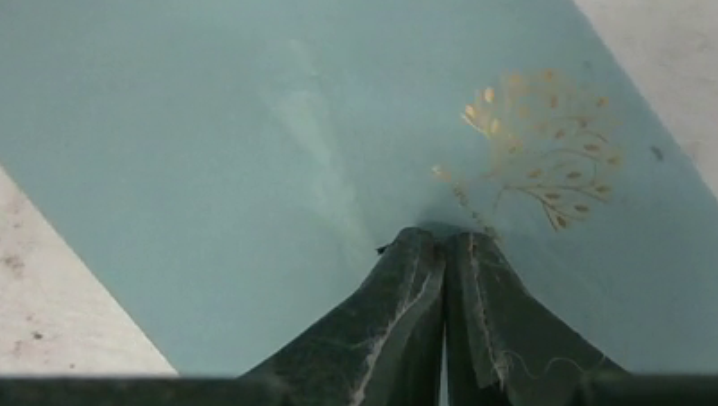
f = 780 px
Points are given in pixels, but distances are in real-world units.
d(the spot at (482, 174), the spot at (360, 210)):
2.5 cm
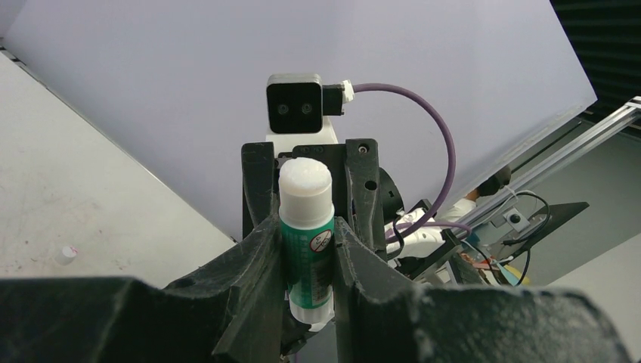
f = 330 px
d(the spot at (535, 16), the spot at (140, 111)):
92.7 cm
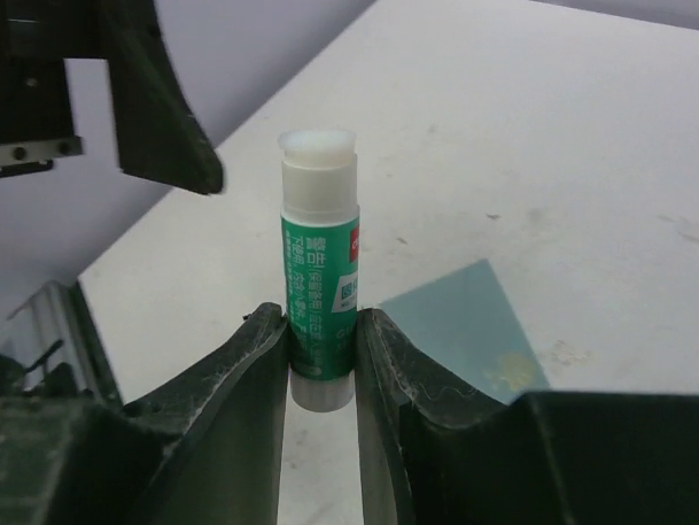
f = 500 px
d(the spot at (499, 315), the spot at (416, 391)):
36.4 cm
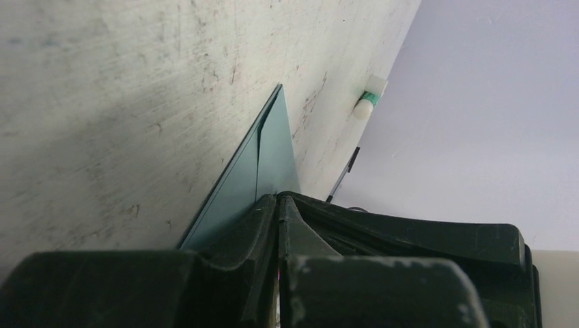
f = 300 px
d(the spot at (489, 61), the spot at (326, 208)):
61.7 cm
